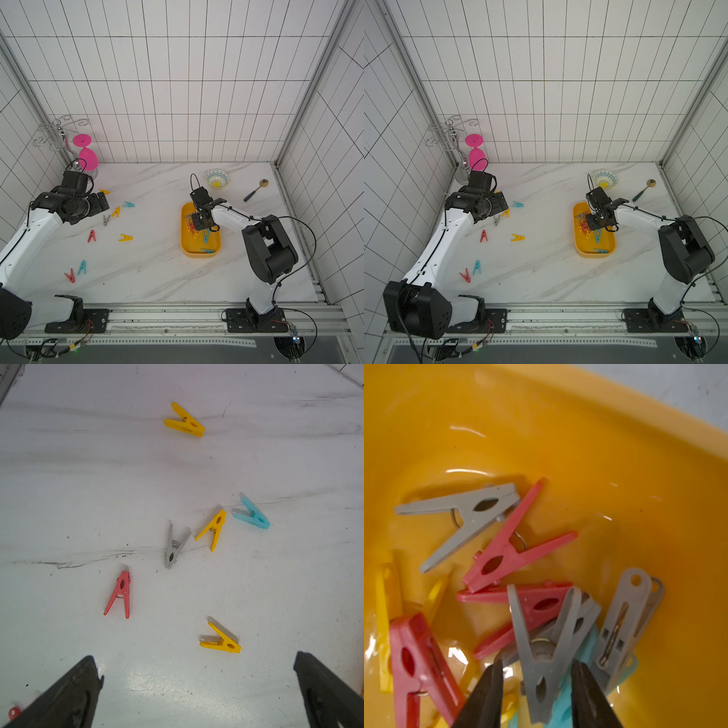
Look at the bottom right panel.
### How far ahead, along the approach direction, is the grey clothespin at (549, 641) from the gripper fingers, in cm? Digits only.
1

